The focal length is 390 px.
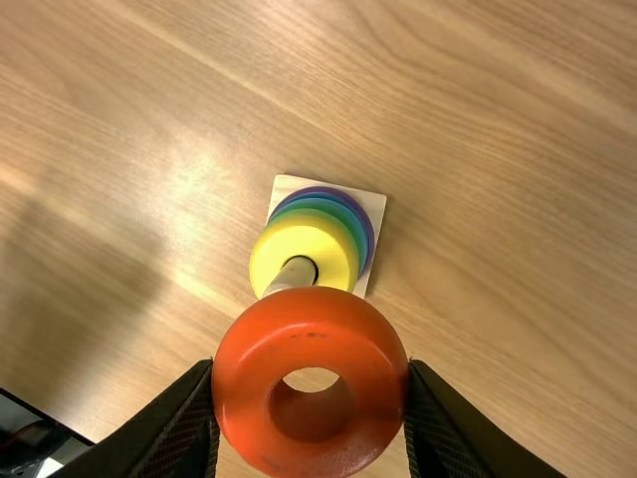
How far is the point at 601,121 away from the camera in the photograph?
0.280m

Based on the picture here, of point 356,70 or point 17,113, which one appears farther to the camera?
point 17,113

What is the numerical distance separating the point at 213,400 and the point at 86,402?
0.336 m

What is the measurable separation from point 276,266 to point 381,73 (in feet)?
0.613

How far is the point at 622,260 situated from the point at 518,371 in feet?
0.384

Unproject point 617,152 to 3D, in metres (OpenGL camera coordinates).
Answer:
(0.225, 0.065, -0.282)

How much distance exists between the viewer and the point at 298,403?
0.294ft

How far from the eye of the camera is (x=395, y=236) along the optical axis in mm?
303

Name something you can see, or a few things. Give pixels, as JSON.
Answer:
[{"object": "yellow ring", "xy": [330, 250]}, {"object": "orange ring", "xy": [311, 334]}, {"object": "peg", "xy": [290, 276]}]

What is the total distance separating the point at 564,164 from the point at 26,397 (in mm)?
495

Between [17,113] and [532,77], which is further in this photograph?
[17,113]

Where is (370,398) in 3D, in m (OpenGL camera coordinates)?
(0.012, -0.033, -0.079)

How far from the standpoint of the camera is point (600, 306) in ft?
0.980

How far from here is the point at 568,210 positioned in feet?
0.952

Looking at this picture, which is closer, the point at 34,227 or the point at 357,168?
the point at 357,168

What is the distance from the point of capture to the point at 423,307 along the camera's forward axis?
1.015ft

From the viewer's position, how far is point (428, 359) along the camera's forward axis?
315mm

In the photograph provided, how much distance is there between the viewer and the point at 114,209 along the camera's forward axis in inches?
12.49
